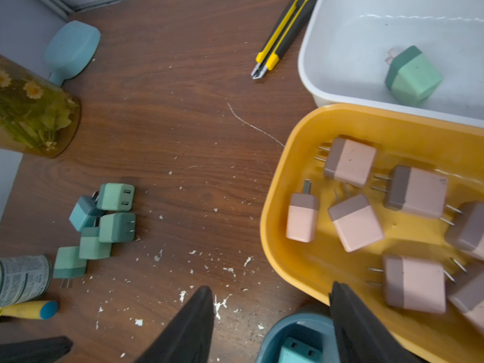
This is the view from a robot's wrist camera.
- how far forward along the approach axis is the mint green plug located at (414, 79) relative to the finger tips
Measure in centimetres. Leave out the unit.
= 16.6
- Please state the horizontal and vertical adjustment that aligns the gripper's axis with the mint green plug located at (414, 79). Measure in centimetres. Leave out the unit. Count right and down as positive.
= 14.7, -8.1
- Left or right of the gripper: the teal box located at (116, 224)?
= left
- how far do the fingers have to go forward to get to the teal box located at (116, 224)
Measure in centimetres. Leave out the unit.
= 19.8
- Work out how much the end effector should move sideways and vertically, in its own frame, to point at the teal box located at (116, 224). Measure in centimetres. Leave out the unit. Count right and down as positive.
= -23.8, 11.6
